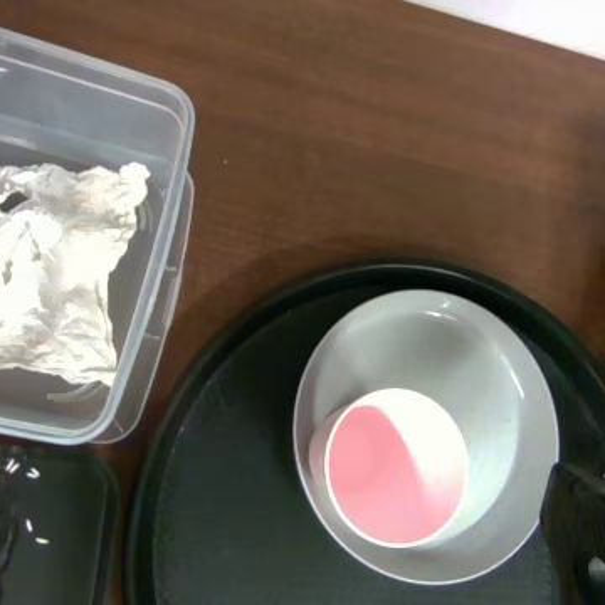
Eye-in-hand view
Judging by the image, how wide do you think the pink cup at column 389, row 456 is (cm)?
About 7.6 cm across.

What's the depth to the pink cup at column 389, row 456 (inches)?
About 11.2 in from the camera.

